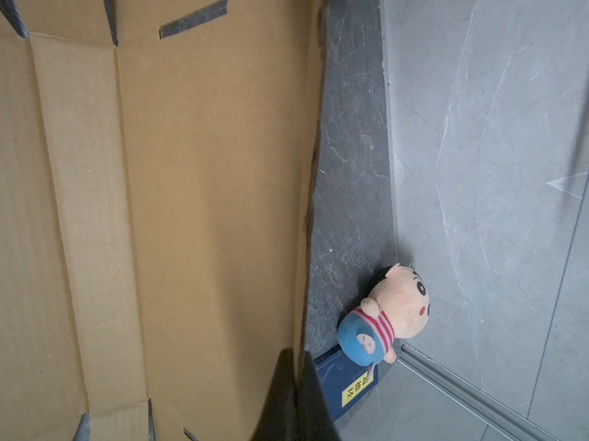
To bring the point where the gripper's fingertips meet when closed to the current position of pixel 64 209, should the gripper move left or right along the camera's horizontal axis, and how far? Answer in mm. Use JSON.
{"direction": "left", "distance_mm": 159}

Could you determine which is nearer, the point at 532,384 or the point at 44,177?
the point at 44,177

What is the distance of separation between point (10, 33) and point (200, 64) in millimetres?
125

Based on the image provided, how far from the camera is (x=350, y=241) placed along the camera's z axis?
1.272 feet

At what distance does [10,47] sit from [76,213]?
9.5cm

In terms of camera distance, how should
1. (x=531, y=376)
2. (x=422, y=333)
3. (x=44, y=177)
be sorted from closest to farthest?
(x=44, y=177)
(x=531, y=376)
(x=422, y=333)

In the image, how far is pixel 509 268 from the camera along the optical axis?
370 millimetres

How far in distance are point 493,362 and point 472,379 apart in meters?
0.084

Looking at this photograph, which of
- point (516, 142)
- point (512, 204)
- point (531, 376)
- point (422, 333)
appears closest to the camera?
point (516, 142)

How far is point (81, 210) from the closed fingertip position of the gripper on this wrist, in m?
0.182

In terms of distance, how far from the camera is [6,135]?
150 mm

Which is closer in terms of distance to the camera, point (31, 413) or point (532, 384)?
point (31, 413)

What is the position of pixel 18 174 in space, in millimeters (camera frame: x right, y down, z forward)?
(-171, -27, 156)

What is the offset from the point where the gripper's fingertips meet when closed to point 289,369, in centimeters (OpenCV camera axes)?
(-0.2, -0.6, -1.5)

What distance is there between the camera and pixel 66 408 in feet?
0.620

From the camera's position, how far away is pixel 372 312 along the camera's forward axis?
37.2cm

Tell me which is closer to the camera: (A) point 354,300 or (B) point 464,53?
(B) point 464,53

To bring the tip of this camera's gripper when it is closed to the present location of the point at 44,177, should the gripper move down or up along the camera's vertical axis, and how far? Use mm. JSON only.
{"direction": "up", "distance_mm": 77}

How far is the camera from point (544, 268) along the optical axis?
33.5cm

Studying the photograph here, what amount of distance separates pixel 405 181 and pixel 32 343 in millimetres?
488

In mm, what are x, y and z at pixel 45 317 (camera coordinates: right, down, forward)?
(-174, 63, 174)

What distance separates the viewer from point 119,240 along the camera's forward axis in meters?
0.188

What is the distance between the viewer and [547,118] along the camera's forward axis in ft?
0.910

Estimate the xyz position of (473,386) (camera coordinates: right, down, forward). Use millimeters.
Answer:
(378, 329, 515)

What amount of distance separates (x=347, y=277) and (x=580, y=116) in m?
0.322

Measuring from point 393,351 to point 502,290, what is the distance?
0.644 ft

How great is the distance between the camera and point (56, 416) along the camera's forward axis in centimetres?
18.6
